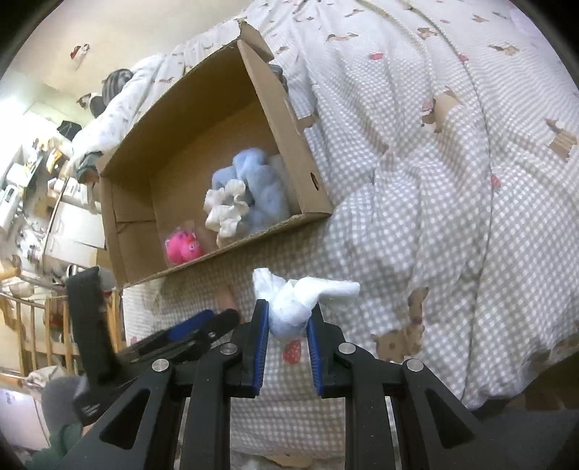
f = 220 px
How far does the surface at <189, 350> lie from the point of view of this shot?
Answer: 0.13 meters
The surface at <302, 299> closer than 0.22 meters to the lens? Yes or no?
Answer: yes
More than 0.1 meters between the camera and the surface at <366, 206>? Yes or no?
Answer: yes
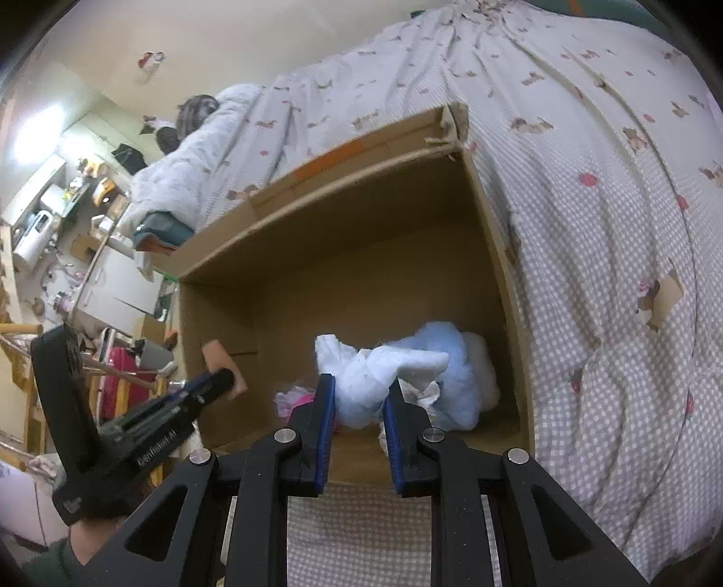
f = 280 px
How far does the surface at <296, 224> lie from the point of view of this shot?
Answer: 0.19 meters
The surface at <453, 154> closer than 0.06 meters to the lens? Yes or no?
Answer: no
More than 0.09 meters between the camera and the surface at <566, 479>? Yes or no?
Answer: yes
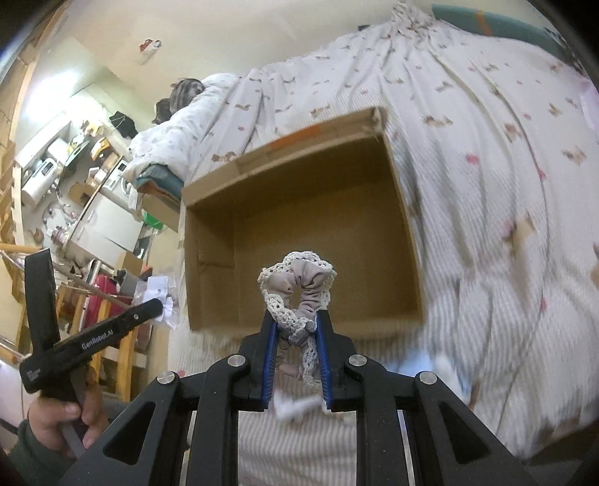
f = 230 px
How far does the surface at <383, 156> lie from the point of view of this shot?
Answer: 0.23 meters
The surface at <455, 96> closer than 0.8 meters to the lens? Yes or no?
Answer: yes
More than 0.41 meters between the camera and the surface at <357, 93>? Yes or no?
Answer: yes
